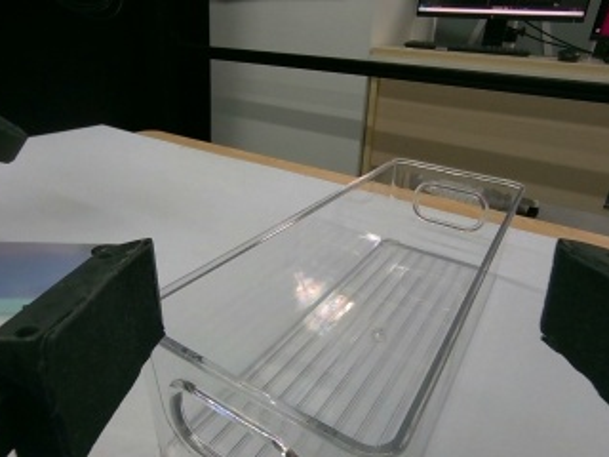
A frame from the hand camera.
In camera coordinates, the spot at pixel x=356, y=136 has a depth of 155.6cm.
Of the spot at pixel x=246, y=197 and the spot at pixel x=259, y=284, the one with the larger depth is the spot at pixel x=246, y=197.
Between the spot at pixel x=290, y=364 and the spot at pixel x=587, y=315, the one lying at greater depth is the spot at pixel x=290, y=364.
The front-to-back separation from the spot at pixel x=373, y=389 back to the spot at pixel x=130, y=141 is 40.6cm.
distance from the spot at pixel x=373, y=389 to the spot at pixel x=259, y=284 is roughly 7.7cm
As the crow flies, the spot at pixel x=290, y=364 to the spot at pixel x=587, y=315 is 16.3cm.
